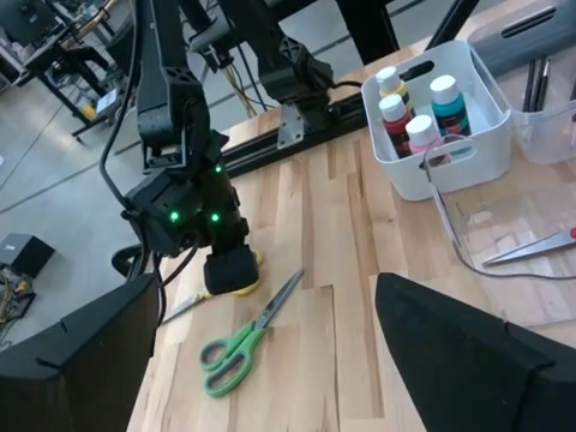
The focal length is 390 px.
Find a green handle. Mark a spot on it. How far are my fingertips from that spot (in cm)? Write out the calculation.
Where the fingertips would meet: at (270, 287), depth ≈ 11.0 cm
Green handle: at (226, 377), depth ≈ 47.4 cm
Forward = object depth - fingertip depth = 47.4 - 11.0 = 36.4 cm
Right of the fingertips ≈ -2.0 cm
Down from the fingertips ≈ 17.4 cm
Distance = √(forward² + right² + down²) = √(36.4² + (-2.0)² + 17.4²) = 40.4 cm
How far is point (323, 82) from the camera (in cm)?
61.2
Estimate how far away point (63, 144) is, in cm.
502.0
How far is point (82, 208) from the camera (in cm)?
341.8
